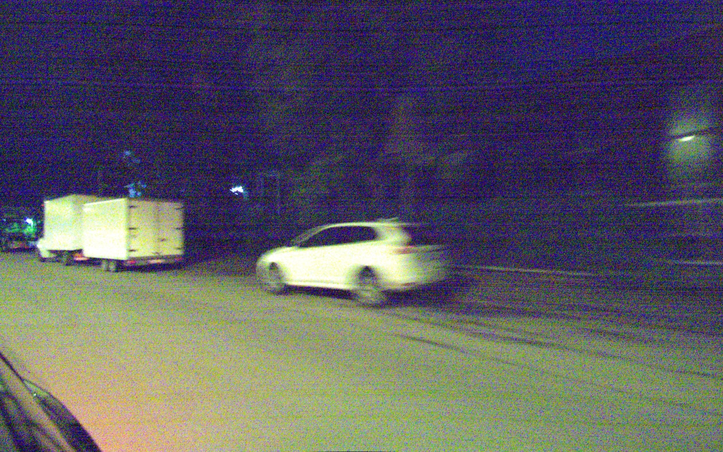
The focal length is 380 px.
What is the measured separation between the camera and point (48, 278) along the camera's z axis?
43.3 ft

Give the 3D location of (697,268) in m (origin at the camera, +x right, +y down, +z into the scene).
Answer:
(6.80, 0.85, 7.48)

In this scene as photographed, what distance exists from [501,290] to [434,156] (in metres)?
3.85

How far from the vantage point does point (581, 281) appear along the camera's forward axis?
879 cm

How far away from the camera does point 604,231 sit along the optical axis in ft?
27.0

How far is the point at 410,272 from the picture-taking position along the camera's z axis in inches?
268

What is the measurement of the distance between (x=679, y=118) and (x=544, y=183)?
4652mm

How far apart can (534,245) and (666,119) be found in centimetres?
805

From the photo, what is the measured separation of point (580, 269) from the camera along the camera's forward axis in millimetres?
8994

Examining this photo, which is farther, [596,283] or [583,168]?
[583,168]

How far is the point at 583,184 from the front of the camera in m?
14.7

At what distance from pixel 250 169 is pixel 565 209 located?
1532cm

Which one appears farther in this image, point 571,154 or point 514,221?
point 571,154

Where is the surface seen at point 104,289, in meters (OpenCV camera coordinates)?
(-6.90, 1.73, 10.33)

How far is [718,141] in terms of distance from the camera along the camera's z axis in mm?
11923

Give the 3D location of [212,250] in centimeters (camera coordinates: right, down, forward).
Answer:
(-852, 149, 2235)

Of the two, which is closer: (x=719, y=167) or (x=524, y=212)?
(x=524, y=212)

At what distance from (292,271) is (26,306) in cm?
564

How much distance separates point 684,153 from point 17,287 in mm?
21226

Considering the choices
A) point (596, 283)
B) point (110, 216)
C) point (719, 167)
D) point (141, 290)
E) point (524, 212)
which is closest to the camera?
point (596, 283)

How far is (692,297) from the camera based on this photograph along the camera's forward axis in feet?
22.6

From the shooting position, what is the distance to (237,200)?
1908 cm

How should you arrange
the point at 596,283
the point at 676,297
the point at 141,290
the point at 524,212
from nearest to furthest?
the point at 676,297, the point at 596,283, the point at 524,212, the point at 141,290
